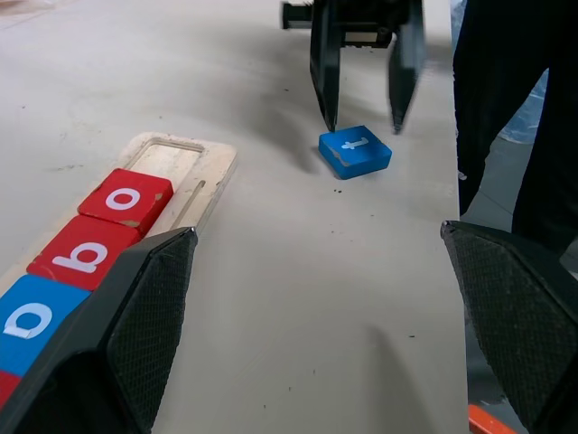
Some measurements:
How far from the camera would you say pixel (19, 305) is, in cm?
11.5 centimetres

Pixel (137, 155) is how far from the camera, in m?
0.190 metres

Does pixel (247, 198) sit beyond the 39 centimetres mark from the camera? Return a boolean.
false

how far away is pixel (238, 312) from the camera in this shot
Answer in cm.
12.9 centimetres

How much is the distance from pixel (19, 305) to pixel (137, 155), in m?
0.098 metres

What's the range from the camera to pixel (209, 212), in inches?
6.4 inches

